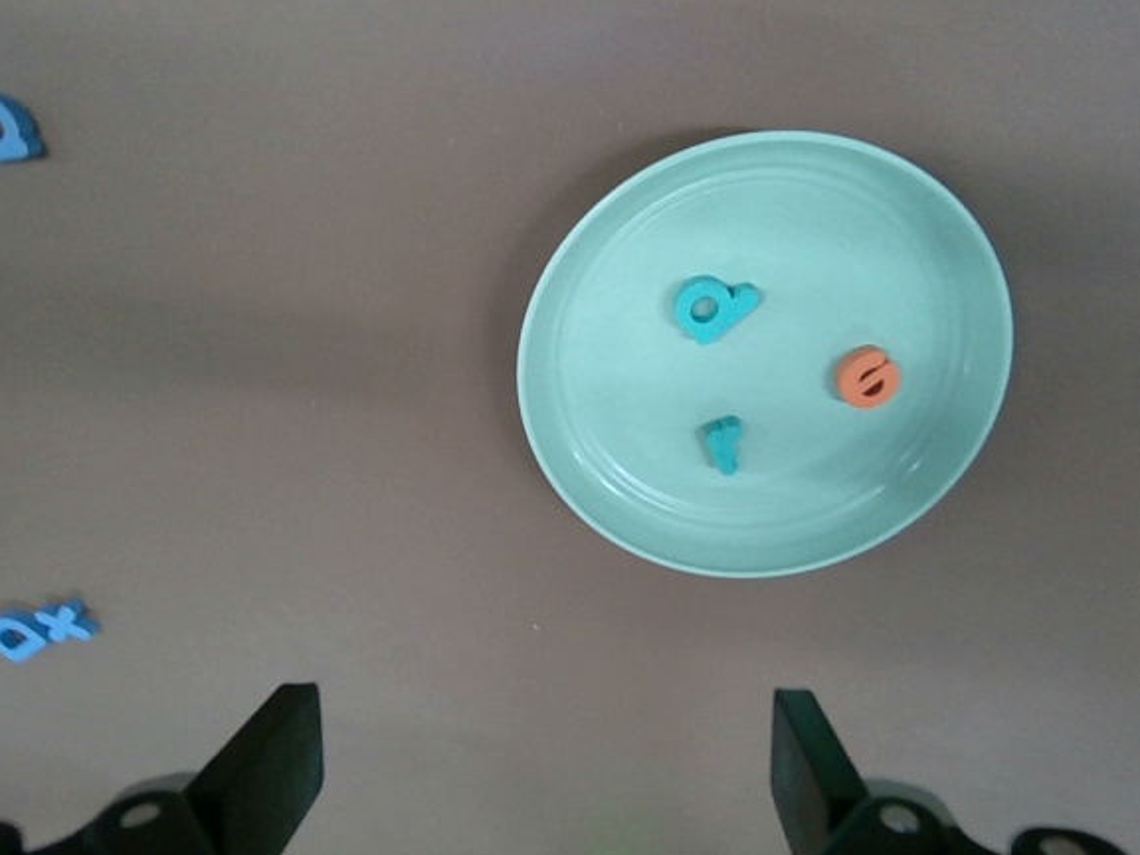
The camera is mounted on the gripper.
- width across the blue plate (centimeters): 19.5
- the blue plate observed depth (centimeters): 30.0
